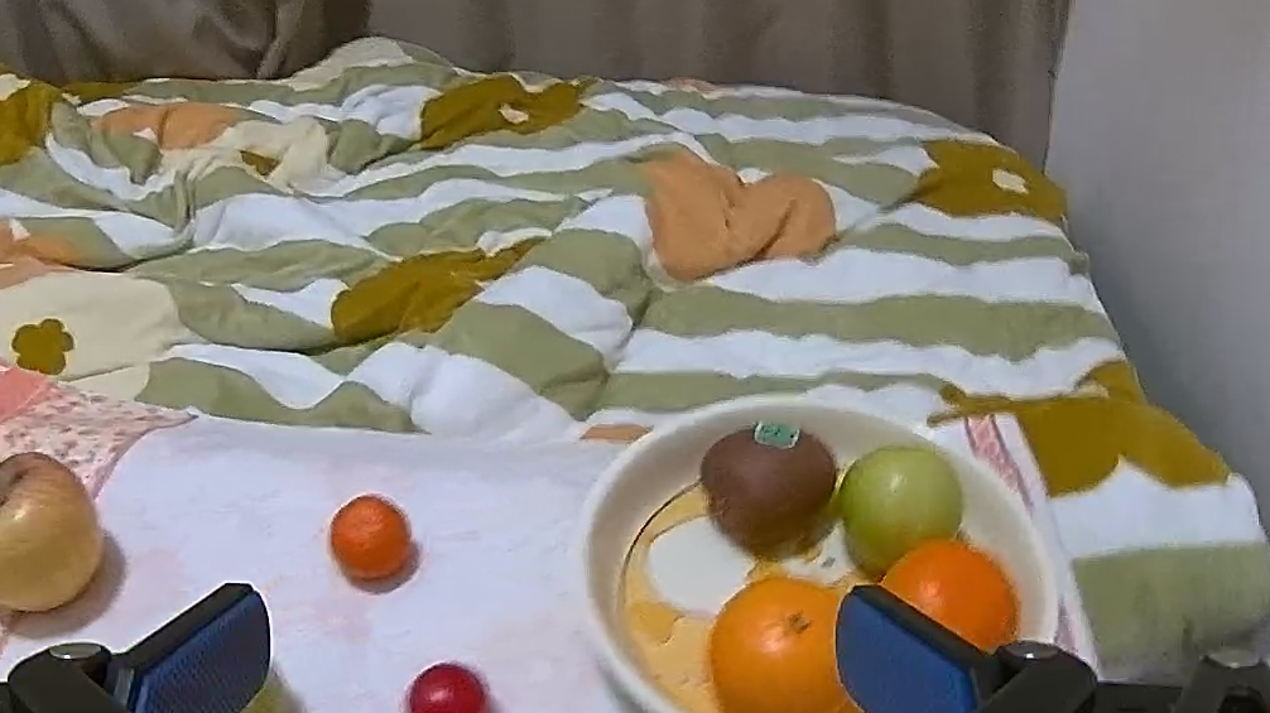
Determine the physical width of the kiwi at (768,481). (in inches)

About 2.3 inches.

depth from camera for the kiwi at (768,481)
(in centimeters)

About 38.8 centimeters.

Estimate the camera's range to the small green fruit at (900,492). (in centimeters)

About 36.7 centimeters.

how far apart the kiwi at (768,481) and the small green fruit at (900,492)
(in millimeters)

About 56 millimeters.

